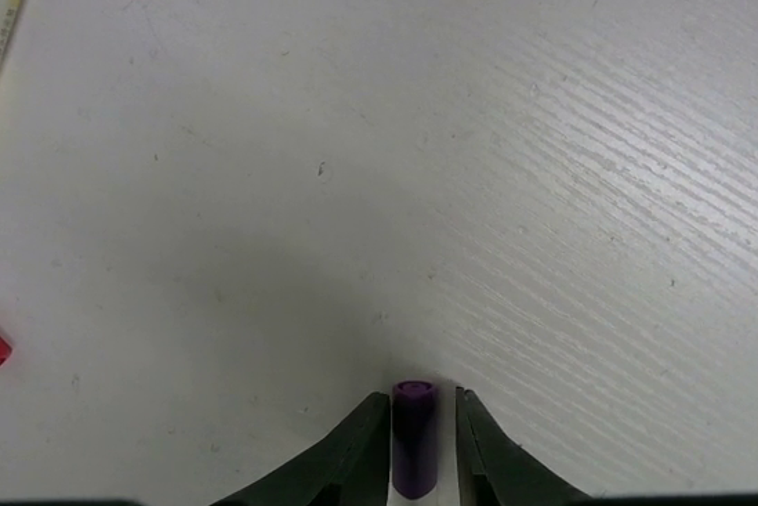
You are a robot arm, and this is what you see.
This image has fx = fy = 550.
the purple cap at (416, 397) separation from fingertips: 0.6 centimetres
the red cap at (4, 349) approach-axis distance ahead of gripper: 1.3 centimetres
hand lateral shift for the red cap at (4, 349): left by 11.7 centimetres
